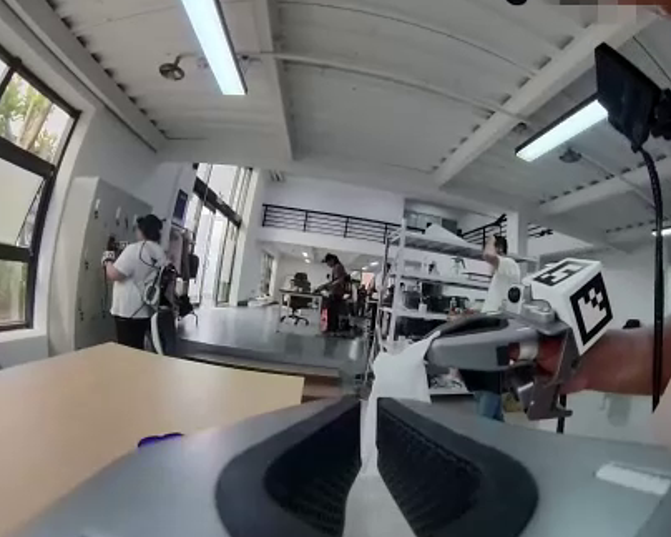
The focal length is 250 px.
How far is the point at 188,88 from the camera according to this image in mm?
2159

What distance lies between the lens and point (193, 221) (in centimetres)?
499.6

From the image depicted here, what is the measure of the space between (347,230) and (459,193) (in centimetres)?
254.8

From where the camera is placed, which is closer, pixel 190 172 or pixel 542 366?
pixel 542 366

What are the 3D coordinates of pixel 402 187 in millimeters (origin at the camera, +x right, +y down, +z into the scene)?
(912, -1136, 3293)

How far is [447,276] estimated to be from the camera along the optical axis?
9.333ft

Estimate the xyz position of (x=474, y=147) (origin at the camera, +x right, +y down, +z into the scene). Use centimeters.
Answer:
(141.4, -129.0, 223.5)

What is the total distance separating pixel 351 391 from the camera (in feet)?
9.207

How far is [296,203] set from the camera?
5.277m

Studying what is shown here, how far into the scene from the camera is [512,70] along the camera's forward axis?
1350mm

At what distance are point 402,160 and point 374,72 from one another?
1.628 meters

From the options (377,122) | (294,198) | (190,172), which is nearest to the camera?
(377,122)

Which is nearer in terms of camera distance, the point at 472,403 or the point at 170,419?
the point at 170,419

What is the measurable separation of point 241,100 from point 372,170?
1827 mm

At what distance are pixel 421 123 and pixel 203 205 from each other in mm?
4651

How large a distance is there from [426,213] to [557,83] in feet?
13.589

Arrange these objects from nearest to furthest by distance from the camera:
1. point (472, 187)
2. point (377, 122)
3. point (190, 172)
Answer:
point (377, 122) → point (472, 187) → point (190, 172)

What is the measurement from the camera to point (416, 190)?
330.6 cm

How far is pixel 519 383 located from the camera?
19.0 cm

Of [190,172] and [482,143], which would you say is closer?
[482,143]

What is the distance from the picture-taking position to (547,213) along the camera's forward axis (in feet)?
10.191

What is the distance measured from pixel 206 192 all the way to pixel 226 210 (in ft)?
1.912

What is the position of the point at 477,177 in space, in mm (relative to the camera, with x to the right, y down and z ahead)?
(1923, -1286, 3013)
